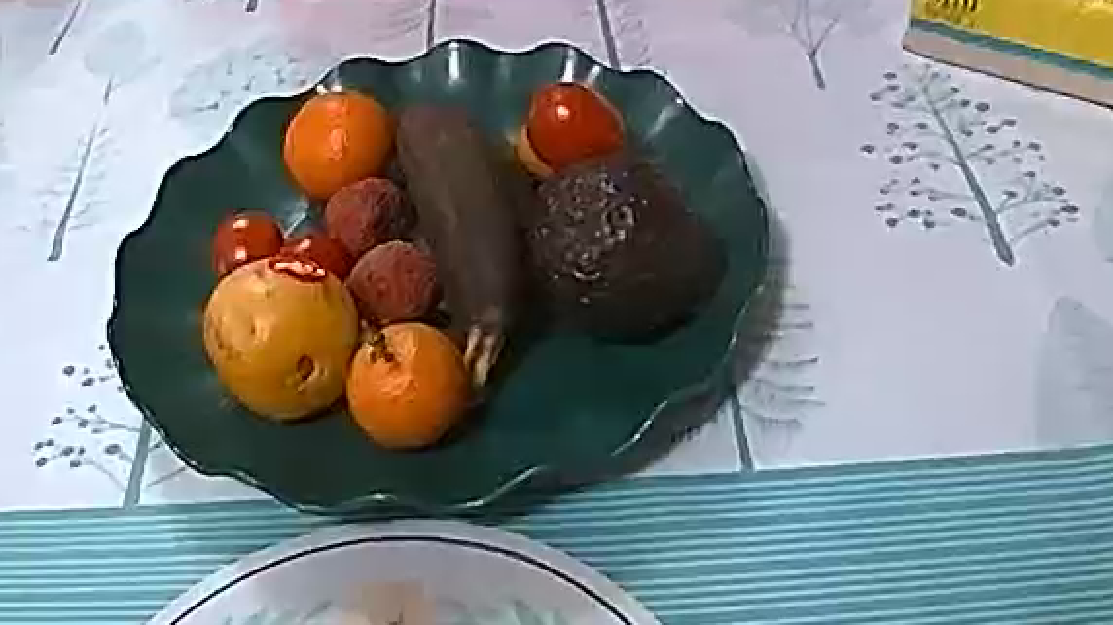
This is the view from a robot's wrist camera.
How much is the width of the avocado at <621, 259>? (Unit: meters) My estimate is 0.06 m.
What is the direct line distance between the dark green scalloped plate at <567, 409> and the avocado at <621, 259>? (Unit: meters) It comes to 0.05 m.
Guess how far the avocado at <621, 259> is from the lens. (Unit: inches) The avocado at <621, 259> sits about 15 in away.
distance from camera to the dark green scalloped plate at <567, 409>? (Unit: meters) The dark green scalloped plate at <567, 409> sits about 0.39 m away.
